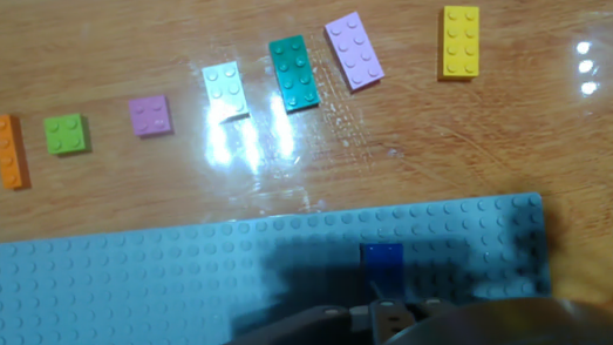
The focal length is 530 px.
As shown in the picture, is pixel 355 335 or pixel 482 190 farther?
pixel 482 190

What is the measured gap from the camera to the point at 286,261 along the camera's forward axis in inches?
9.55

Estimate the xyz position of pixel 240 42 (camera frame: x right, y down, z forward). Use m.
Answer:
(-0.031, -0.061, 0.248)

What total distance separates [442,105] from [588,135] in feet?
0.24

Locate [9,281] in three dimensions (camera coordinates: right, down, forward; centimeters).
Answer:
(-13.2, 4.8, 23.6)

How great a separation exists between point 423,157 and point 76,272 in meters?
0.17

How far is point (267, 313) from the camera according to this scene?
241mm

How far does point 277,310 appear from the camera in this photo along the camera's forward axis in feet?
0.79

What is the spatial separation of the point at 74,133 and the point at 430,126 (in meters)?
0.16

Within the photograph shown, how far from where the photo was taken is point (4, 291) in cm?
23.5

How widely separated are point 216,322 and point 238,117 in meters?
0.09

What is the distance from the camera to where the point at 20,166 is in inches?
9.18

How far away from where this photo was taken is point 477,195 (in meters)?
0.25

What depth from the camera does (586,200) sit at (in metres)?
0.26

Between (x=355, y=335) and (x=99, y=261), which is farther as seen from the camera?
(x=99, y=261)

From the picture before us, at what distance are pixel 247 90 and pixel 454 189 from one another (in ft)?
0.35

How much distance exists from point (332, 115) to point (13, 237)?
0.509 feet

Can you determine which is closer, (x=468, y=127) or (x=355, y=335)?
(x=355, y=335)

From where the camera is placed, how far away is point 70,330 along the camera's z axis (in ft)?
0.77

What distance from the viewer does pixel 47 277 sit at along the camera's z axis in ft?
0.78

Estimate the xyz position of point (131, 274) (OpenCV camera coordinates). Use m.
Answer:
(-0.079, 0.046, 0.238)
